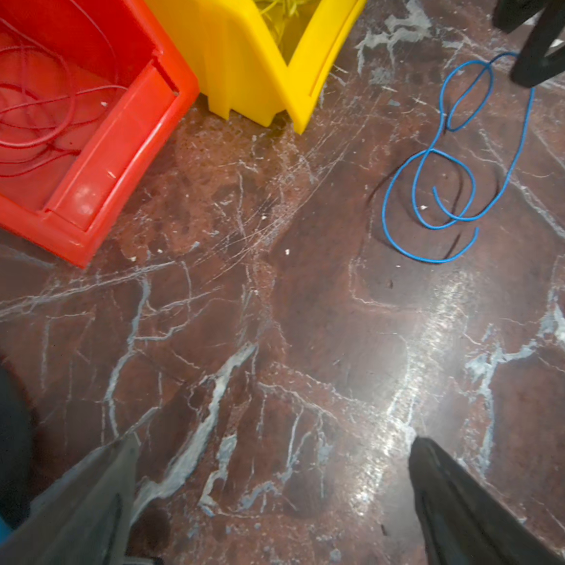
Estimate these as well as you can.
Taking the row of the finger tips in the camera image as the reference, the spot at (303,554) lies below it.
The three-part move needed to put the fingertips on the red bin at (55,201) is 10.0cm to the left, 4.6cm up and 8.7cm forward.
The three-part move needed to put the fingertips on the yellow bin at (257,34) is 0.6cm to the left, 11.1cm up and 12.2cm forward.
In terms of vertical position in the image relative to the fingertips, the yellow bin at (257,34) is further up.
